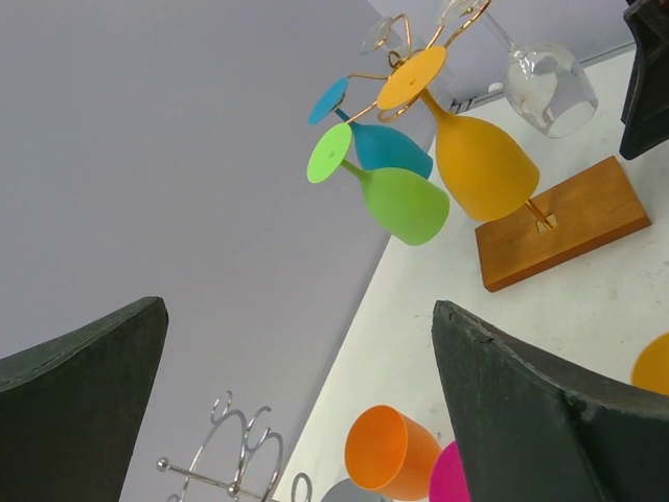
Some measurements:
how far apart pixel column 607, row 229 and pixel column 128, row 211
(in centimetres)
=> 63.8
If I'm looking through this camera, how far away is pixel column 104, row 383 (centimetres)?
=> 10.3
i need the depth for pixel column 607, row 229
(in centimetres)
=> 56.3
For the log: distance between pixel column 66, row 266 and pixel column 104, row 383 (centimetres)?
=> 57.9
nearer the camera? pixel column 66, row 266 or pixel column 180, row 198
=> pixel column 66, row 266
